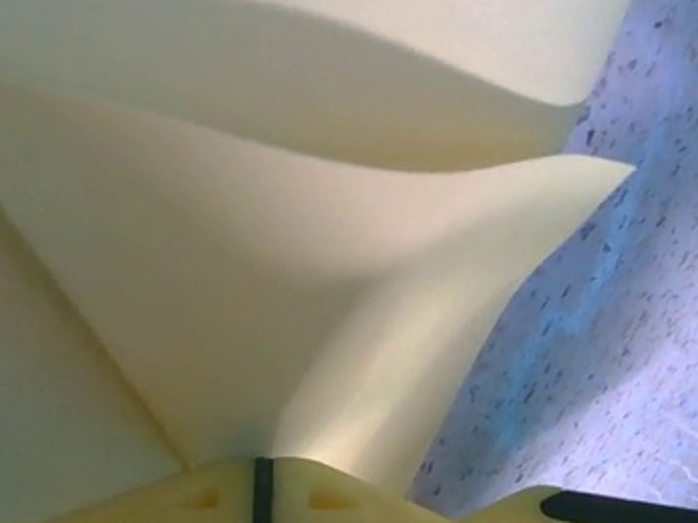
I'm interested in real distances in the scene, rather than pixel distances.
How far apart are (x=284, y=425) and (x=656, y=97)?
0.081m

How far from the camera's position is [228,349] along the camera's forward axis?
8.1 cm

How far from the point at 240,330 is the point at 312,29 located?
0.032m

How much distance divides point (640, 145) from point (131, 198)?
9.8cm

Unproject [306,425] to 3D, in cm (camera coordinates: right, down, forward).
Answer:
(-0.5, 2.0, 9.9)

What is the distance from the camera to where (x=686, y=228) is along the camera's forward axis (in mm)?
172

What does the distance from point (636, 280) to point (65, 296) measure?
0.425ft

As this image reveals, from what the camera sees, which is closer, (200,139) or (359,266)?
(200,139)

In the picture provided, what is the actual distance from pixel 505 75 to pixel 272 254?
0.123ft

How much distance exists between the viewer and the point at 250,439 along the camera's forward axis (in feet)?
0.301

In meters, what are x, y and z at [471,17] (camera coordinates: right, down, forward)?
(0.013, -0.026, 0.085)

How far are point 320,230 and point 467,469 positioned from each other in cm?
8.0

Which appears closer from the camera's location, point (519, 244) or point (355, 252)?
point (355, 252)

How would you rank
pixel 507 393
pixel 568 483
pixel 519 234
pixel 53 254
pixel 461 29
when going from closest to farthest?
pixel 53 254 < pixel 461 29 < pixel 519 234 < pixel 507 393 < pixel 568 483

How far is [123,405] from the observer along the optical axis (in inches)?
2.94

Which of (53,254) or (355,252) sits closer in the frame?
(53,254)

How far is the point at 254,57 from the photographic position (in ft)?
0.215

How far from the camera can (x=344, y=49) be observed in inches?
2.88

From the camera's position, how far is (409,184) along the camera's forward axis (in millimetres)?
90

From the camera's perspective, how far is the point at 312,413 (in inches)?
3.88

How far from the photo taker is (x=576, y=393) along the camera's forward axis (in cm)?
17.1

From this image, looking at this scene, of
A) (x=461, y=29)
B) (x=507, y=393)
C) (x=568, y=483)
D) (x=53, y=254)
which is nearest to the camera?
(x=53, y=254)

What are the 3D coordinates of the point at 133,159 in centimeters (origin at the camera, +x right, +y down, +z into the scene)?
(-1.7, -0.8, 6.1)
